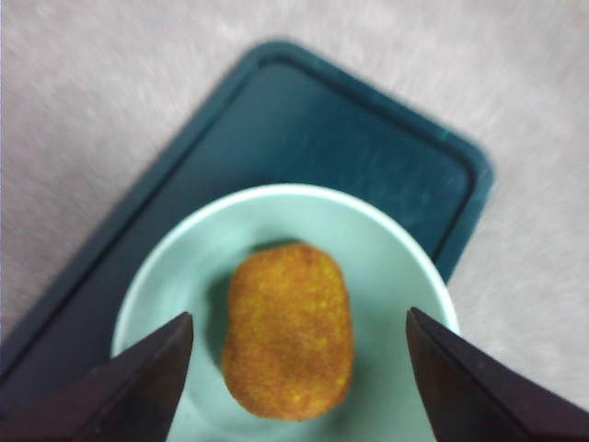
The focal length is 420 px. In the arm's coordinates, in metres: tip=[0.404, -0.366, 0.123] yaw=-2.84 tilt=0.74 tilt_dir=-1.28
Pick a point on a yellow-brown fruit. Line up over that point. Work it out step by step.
Yellow-brown fruit: pixel (290, 329)
Spot straight below the gripper: (303, 337)
Gap right in the picture ≈ -0.005 m
Gap up in the picture ≈ 0.004 m
Picture right, in the arm's axes = (cos(yaw), sin(yaw)) = (cos(-2.84), sin(-2.84)) = (-0.955, -0.297)
Picture up, in the arm's axes = (-sin(yaw), cos(yaw)) = (0.297, -0.955)
Move = gap right * picture right + gap up * picture up = -0.005 * (-0.955, -0.297) + 0.004 * (0.297, -0.955) = (0.006, -0.002) m
Target = tip + move = (0.404, -0.366) + (0.006, -0.002) = (0.410, -0.368) m
Distance to move = sqrt(0.006^2 + (-0.002)^2) = 0.006 m
Lined up before the move (within 0.02 m)? 0.006 < 0.02, so yes
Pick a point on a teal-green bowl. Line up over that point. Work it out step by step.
Teal-green bowl: pixel (179, 262)
Spot straight below the gripper: (303, 337)
Gap right in the picture ≈ -0.051 m
Gap up in the picture ≈ 0.029 m
Picture right, in the arm's axes = (cos(yaw), sin(yaw)) = (cos(-2.84), sin(-2.84)) = (-0.955, -0.297)
Picture up, in the arm's axes = (-sin(yaw), cos(yaw)) = (0.297, -0.955)
Move = gap right * picture right + gap up * picture up = -0.051 * (-0.955, -0.297) + 0.029 * (0.297, -0.955) = (0.057, -0.013) m
Target = tip + move = (0.404, -0.366) + (0.057, -0.013) = (0.461, -0.379) m
Distance to move = sqrt(0.057^2 + (-0.013)^2) = 0.058 m
Lined up before the move (within 0.02 m)? 0.058 >= 0.02, so no
